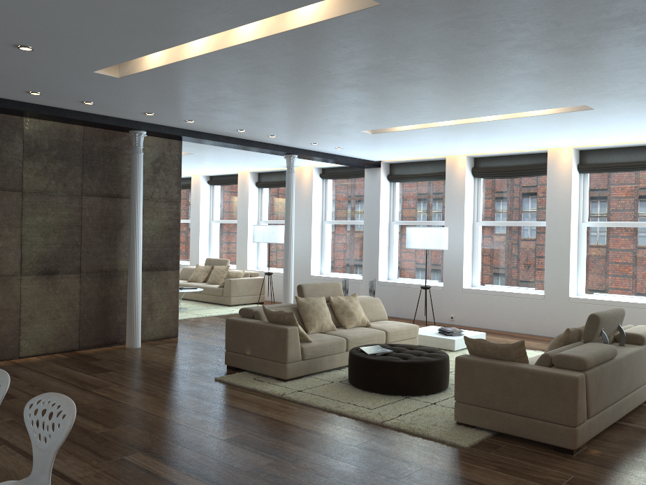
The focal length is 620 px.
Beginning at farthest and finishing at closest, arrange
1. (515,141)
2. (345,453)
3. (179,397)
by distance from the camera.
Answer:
(515,141), (179,397), (345,453)

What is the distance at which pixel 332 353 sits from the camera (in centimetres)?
704

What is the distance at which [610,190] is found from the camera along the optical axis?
9.68 m

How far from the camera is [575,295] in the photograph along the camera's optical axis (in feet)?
32.5

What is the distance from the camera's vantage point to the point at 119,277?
839 cm

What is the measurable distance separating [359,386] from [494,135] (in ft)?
14.1

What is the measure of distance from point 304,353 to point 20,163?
13.4 feet

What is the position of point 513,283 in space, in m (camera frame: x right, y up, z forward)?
(3.27, -0.70, 10.68)

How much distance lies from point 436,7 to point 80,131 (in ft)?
18.4

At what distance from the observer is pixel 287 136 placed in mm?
9103

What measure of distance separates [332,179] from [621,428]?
888 cm

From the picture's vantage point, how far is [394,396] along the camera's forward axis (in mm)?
6037

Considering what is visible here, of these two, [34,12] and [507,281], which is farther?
[507,281]

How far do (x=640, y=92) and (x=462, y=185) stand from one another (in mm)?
5070

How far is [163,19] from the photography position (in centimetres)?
411

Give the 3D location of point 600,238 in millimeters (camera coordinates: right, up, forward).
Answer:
(4341, 61, 9740)

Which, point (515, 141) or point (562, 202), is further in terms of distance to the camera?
point (562, 202)

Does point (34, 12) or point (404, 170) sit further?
point (404, 170)

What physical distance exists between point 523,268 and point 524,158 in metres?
1.85

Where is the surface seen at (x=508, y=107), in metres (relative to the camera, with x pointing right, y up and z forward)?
(2.01, 1.47, 6.72)

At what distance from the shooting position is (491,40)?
175 inches

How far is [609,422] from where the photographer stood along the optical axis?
16.8ft

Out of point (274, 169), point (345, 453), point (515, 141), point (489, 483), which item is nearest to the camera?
point (489, 483)
